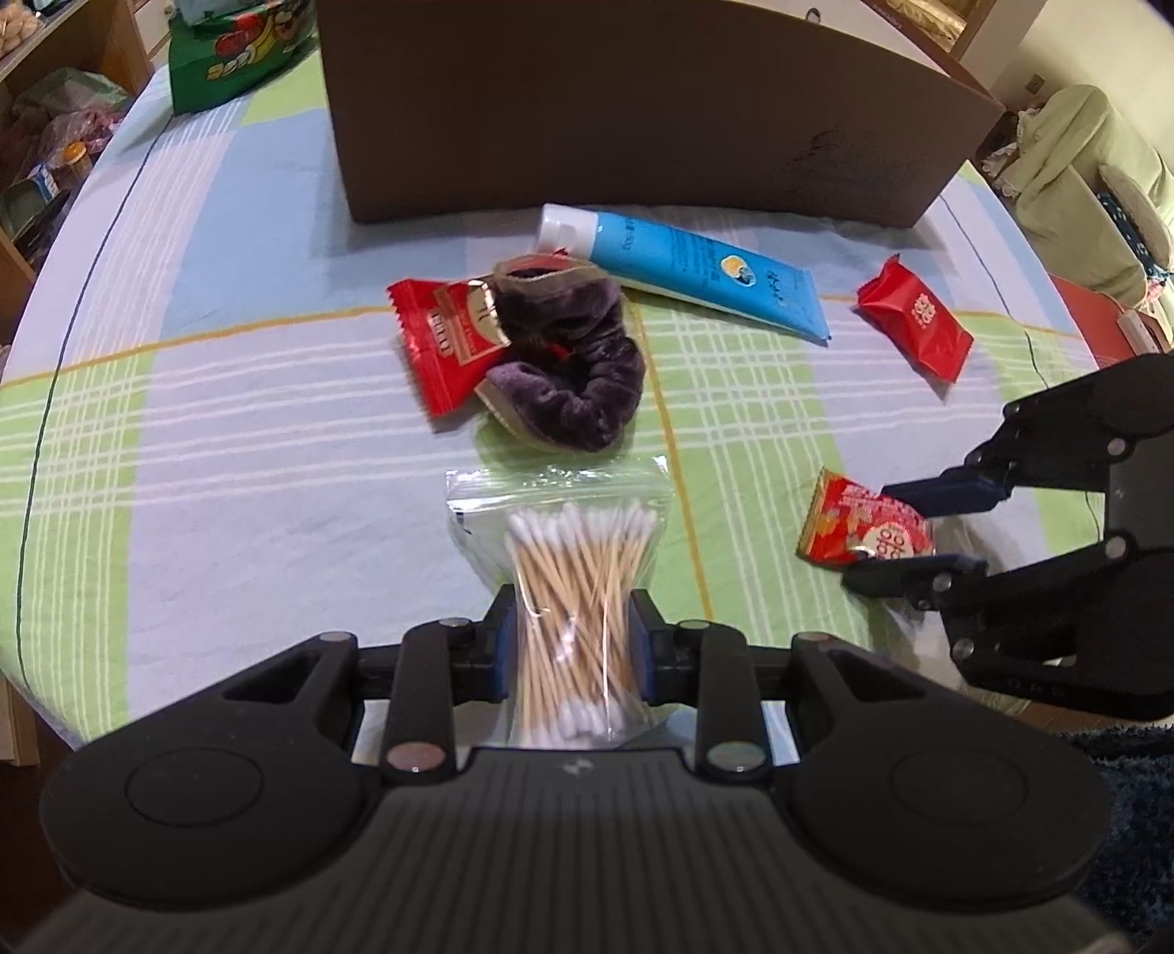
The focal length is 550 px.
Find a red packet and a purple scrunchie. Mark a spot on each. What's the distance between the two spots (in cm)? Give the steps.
Red packet: pixel (448, 342), depth ≈ 18.1 cm
Purple scrunchie: pixel (569, 368), depth ≈ 17.7 cm
Offset across the image ≈ 4.3 cm
Depth offset = 18.1 − 17.7 = 0.4 cm
Total distance = √(offset across the image² + depth offset²) = √(4.3² + 0.4²) = 4.3 cm
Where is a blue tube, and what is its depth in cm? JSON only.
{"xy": [698, 268], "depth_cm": 21.5}
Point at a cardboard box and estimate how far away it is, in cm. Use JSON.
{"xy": [646, 111], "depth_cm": 19.4}
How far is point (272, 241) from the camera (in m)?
0.214
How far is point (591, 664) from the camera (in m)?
0.140
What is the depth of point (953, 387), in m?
0.244
